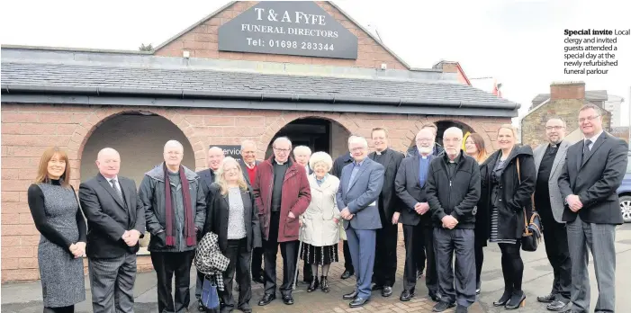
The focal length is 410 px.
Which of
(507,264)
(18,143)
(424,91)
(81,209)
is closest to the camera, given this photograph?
(81,209)

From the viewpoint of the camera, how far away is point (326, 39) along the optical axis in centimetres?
826

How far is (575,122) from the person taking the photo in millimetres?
23453

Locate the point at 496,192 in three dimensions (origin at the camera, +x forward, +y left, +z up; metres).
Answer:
(4.54, -2.01, -0.41)

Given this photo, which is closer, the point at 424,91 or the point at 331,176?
the point at 331,176

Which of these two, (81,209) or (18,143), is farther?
(18,143)

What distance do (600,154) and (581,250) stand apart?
1.00 meters

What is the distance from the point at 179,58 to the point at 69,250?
15.5ft

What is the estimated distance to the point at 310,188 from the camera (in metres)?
5.12

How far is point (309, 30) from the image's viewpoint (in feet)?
26.7

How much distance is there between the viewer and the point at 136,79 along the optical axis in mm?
6715

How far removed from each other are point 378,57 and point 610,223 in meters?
5.79

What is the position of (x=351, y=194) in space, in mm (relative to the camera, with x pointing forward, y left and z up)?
(4859, -429, -456)

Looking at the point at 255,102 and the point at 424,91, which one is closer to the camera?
the point at 255,102

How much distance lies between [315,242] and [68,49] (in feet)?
18.6

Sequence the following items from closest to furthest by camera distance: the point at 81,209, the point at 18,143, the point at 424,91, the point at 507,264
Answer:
the point at 81,209
the point at 507,264
the point at 18,143
the point at 424,91

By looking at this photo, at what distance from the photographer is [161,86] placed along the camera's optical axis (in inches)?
257

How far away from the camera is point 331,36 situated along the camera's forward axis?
8297 millimetres

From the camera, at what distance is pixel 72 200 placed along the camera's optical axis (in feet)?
12.3

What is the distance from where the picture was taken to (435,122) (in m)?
8.98

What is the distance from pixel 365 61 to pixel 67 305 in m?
6.85

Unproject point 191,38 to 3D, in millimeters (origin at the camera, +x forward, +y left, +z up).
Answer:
(7566, 2304, 2195)

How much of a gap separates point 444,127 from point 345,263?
5.32 metres
